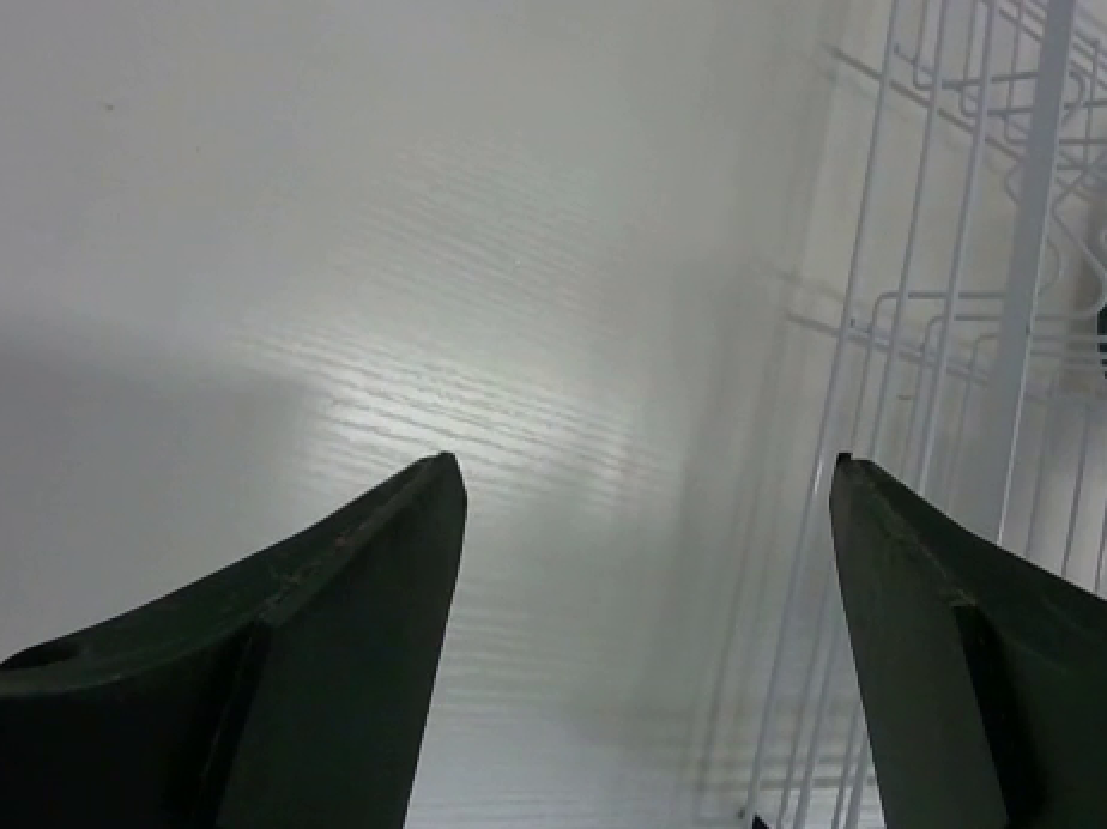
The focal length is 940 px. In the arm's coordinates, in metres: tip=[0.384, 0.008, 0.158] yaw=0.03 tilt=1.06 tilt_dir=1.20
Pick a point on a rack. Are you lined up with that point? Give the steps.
Rack: pixel (1045, 97)
Where the gripper would land if it went straight down: (367, 451)
Gap right in the image ≈ 0.165 m
Gap up in the image ≈ 0.103 m
Image right, in the arm's axes = (cos(yaw), sin(yaw)) = (cos(0.03), sin(0.03)) = (1.000, 0.030)
Image up, in the arm's axes = (-sin(yaw), cos(yaw)) = (-0.030, 1.000)
Move = gap right × image right + gap up × image up = 0.165 × (1.000, 0.030) + 0.103 × (-0.030, 1.000) = (0.162, 0.108) m
Goal = tip + move = (0.384, 0.008) + (0.162, 0.108) = (0.546, 0.116) m
Distance to move = √(0.162² + 0.108²) = 0.195 m
Lined up (within 0.02 m)? 0.195 ≥ 0.02, so no
